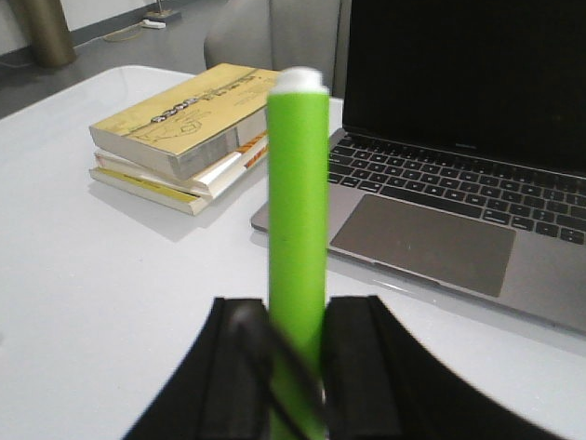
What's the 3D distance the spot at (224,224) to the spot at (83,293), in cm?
13.6 cm
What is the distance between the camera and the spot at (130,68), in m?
0.808 m
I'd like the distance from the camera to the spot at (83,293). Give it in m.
0.386 m
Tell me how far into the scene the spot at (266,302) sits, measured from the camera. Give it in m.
0.377 m
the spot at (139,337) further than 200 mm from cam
yes
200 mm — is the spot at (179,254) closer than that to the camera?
no
